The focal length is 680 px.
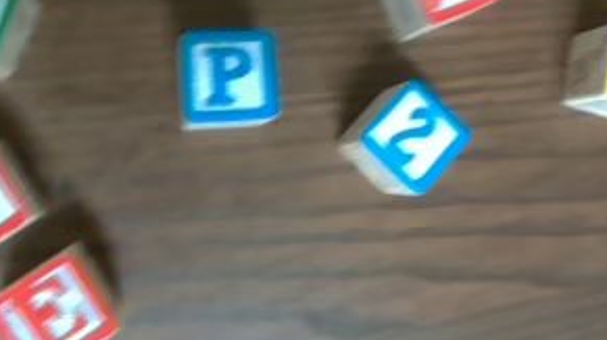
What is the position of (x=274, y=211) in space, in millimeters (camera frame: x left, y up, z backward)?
(11, -15, -252)

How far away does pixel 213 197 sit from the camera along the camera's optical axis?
0.810 ft

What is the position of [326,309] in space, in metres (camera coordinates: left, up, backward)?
(-0.008, -0.051, -0.256)

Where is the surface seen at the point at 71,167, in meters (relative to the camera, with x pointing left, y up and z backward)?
(0.081, 0.001, -0.236)

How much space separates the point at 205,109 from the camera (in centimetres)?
21.6

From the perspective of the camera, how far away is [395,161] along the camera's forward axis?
0.23m

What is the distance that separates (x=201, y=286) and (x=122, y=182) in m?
0.05

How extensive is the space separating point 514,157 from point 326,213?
0.08 meters

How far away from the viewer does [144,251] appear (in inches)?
9.52

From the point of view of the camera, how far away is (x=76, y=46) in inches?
9.29

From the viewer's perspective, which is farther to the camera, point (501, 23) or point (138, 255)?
point (501, 23)

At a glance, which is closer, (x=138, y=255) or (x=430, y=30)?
(x=138, y=255)

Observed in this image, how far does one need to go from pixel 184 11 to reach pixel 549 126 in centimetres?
15.3

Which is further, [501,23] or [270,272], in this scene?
[501,23]

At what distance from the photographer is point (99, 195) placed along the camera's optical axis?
0.24 m

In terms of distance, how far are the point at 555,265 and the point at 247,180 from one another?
0.425ft

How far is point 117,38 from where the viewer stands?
0.24 metres

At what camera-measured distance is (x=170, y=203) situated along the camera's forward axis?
0.24 m

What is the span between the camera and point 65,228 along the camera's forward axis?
0.24 meters

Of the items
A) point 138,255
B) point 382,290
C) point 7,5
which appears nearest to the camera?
point 7,5

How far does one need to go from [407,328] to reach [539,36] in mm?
129

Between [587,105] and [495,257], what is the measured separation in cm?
7.1

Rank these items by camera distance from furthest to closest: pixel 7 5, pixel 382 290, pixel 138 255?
pixel 382 290 → pixel 138 255 → pixel 7 5
